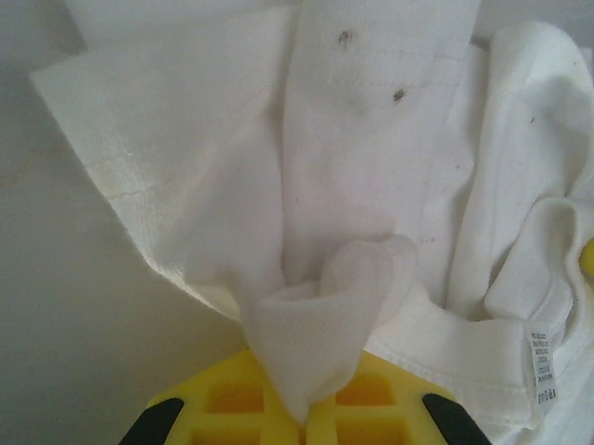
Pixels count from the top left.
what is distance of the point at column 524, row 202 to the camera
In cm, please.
Approx. 13.7cm
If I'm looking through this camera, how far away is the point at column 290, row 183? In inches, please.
Approx. 3.3in
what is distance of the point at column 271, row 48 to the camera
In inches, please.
Approx. 3.1in
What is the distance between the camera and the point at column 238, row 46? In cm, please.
Approx. 7.5cm
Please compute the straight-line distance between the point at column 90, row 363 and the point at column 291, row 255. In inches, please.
Approx. 1.8in
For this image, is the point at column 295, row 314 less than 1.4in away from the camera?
Nope
